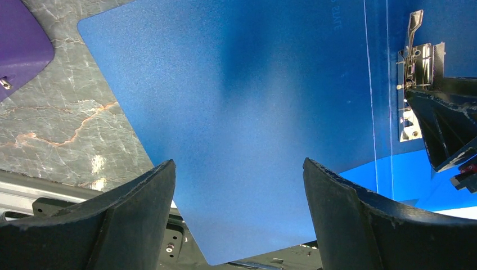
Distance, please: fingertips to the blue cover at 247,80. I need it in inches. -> 4.7 in
